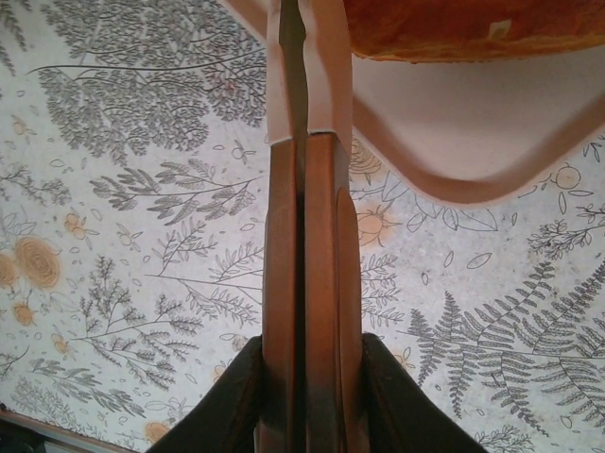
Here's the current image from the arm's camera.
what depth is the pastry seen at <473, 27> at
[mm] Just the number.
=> 123
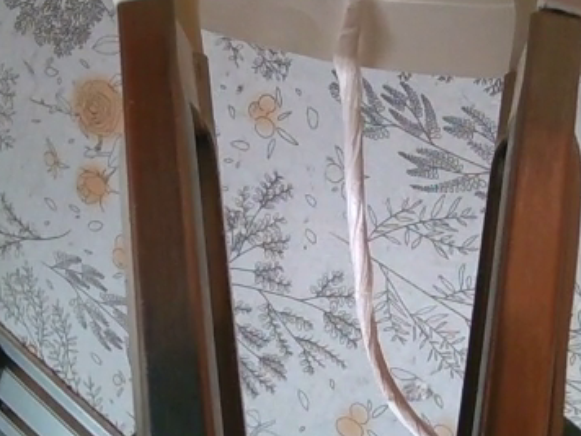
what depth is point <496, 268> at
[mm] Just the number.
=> 67
